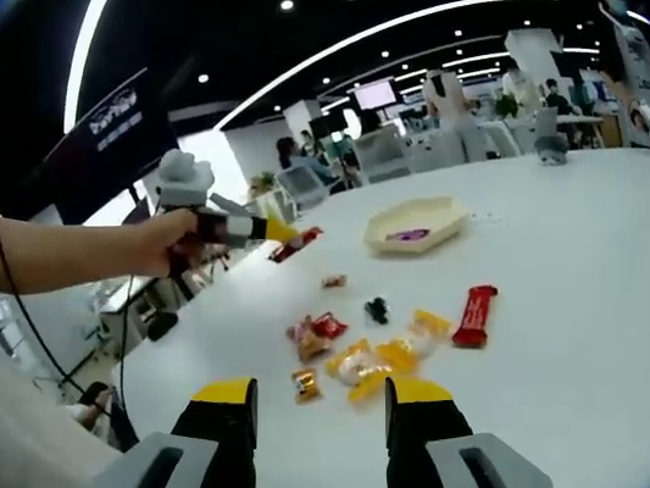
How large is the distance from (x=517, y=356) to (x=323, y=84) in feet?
20.113

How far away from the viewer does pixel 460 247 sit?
37.4 centimetres

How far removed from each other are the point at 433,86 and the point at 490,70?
4709 mm

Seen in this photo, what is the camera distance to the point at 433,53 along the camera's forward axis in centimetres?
441.0

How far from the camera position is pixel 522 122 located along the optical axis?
1.863 m

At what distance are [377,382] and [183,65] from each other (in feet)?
12.243

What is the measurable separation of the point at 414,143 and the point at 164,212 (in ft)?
8.861

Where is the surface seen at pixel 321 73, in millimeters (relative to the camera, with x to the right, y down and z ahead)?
(-65, -3673, 4685)

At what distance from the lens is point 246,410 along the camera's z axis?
75 mm

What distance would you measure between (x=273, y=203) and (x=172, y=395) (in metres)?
3.759

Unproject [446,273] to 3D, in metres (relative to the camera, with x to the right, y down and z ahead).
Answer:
(0.168, 0.040, 0.327)

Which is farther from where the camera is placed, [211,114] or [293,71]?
[211,114]

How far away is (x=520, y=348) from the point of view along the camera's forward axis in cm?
17.1

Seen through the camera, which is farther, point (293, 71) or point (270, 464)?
point (293, 71)

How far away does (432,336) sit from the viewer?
0.233 meters

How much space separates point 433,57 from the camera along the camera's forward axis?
14.848ft

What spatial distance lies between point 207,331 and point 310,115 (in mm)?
5684

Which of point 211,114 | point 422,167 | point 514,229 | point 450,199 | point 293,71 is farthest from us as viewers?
point 211,114

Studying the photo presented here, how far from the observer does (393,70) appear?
4.968 m

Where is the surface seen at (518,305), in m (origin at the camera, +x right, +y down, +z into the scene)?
(0.209, 0.063, 0.214)

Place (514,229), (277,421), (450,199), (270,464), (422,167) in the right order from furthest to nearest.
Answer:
(422,167)
(450,199)
(514,229)
(277,421)
(270,464)

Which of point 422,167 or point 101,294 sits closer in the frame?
point 101,294

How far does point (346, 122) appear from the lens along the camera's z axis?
3639mm
